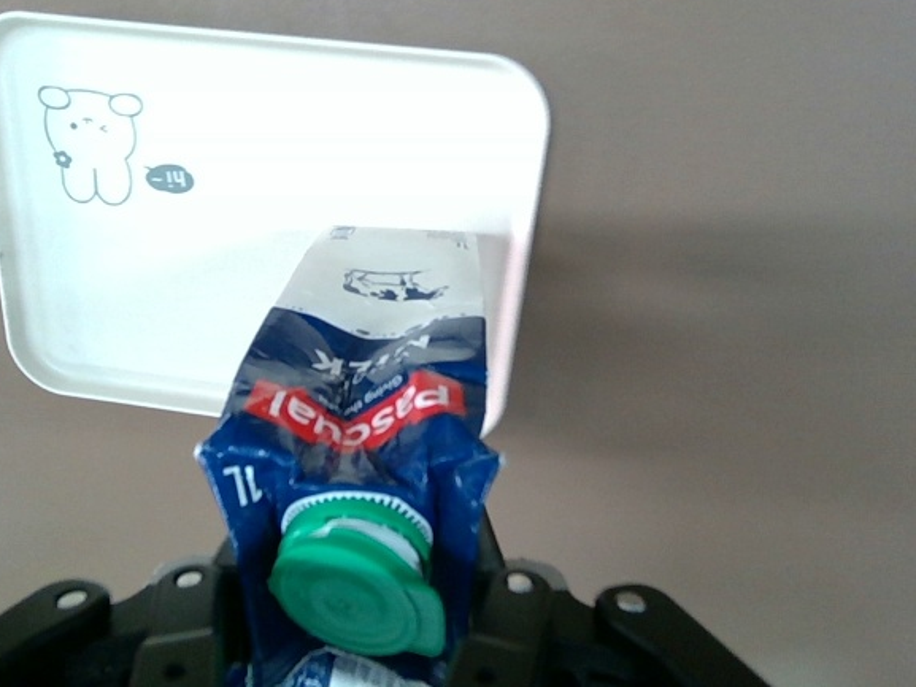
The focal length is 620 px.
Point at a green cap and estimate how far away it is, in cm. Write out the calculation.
Pixel: (353, 552)
Edges: (274, 571), (424, 574)
Span in the image = sqrt((424 - 274)^2 + (574 - 571)^2) = 150 px
Actual span ≈ 3.0 cm
Distance from the camera = focal length * actual span / span in the image = 620 * 3.0 / 150 = 12.4 cm
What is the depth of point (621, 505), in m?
0.382
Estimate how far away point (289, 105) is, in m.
0.322
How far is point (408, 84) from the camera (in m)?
0.311
